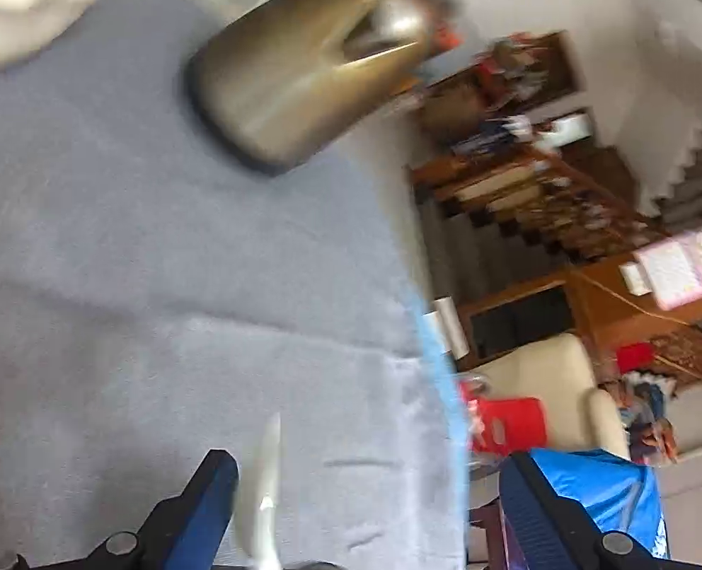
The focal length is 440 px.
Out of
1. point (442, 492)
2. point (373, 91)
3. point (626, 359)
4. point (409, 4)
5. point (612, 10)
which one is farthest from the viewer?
point (612, 10)

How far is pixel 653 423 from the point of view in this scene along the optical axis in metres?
2.96

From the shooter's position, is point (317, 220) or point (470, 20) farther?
point (470, 20)

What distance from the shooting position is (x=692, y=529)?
3.00m

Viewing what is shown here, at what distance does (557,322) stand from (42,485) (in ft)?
8.03

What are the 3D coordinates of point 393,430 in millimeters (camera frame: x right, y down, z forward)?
(41, 141, 407)

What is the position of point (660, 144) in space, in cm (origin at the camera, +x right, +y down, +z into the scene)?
(366.7, -184.4, 408.5)

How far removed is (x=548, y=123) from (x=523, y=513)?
3.32m

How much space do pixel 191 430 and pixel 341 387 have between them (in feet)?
0.54

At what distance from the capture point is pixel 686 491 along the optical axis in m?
3.25

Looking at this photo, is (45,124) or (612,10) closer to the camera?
(45,124)

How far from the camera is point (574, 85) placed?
4.41 m

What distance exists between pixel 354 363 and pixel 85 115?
306 millimetres

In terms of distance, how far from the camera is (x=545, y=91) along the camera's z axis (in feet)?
14.95

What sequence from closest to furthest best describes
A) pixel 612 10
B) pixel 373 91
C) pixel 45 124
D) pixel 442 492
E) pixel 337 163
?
pixel 45 124 → pixel 373 91 → pixel 442 492 → pixel 337 163 → pixel 612 10

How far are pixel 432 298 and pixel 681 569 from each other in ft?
8.32

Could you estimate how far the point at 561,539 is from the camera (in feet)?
0.22

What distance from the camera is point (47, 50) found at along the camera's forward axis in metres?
0.21

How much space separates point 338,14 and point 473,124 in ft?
14.94

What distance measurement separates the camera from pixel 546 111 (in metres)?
4.82

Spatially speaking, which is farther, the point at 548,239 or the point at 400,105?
the point at 400,105

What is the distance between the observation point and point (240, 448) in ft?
0.81

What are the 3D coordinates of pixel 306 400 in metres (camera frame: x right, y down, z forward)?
(-0.034, 0.086, 0.316)
